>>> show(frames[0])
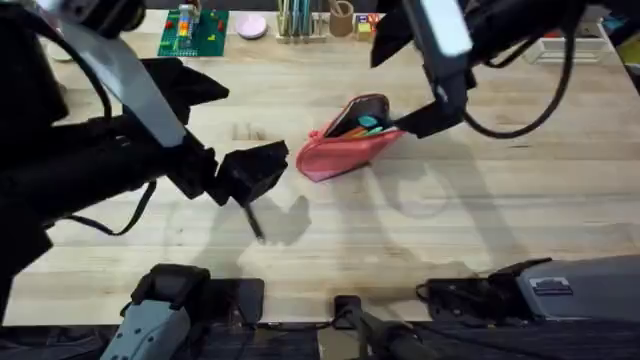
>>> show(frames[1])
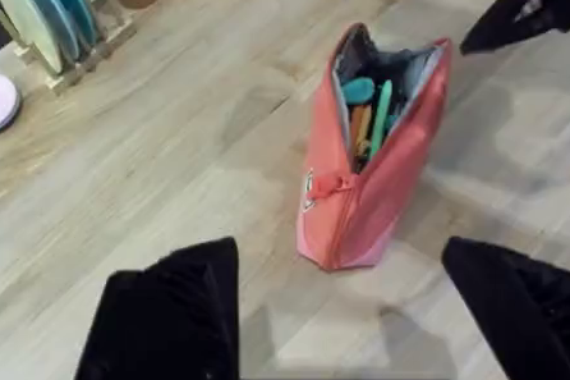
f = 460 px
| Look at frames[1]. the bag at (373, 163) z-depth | 36.7 cm. |
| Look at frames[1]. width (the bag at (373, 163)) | 10.0 cm. |
